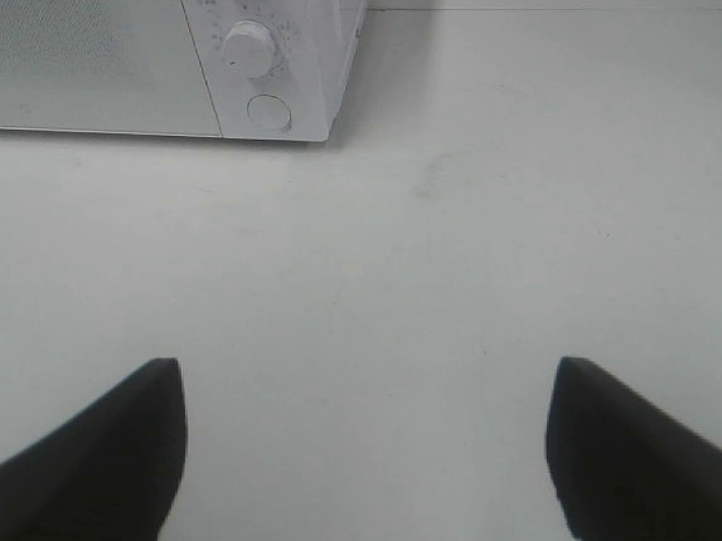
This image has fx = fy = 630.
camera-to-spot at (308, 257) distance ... 46.4 cm
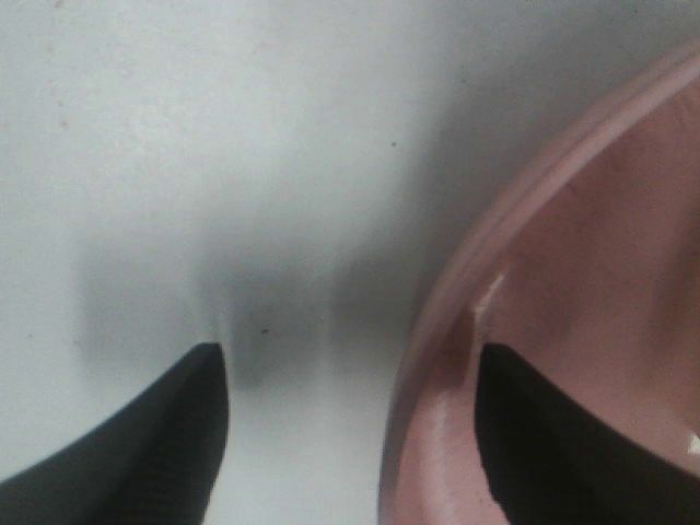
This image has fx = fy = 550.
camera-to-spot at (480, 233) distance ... 12.4 cm
